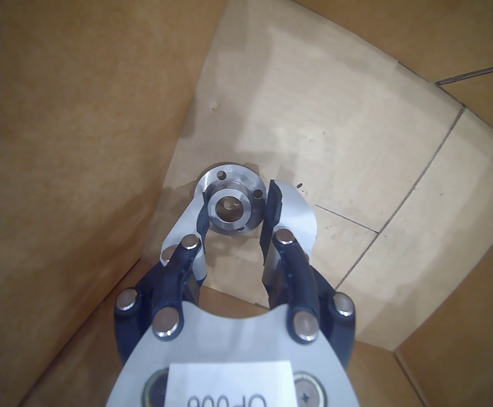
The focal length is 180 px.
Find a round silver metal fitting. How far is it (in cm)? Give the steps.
Location: (235, 191)
Endpoints: (218, 164), (248, 231)
Span in the image = √((248 - 218)² + (231 - 164)²) = 73 px
Real span ≈ 5.5 cm
Distance from the camera = focal length × real span / span in the image = 180 × 5.5 / 73 = 13.6 cm
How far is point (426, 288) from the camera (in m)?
0.181
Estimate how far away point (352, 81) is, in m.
0.131
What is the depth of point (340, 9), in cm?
10.4
